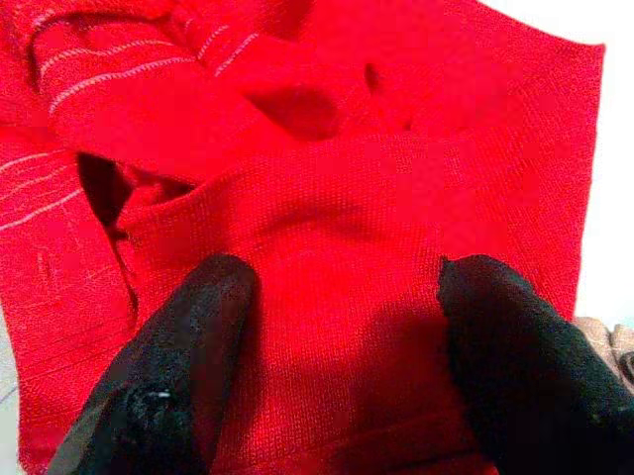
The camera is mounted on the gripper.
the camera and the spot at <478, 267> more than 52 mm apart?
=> Yes.
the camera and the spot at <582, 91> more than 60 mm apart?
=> Yes.
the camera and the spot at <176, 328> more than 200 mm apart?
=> No.
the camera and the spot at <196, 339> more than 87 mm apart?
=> No.
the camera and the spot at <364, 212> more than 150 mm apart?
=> No.
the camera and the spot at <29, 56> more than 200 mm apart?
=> No.
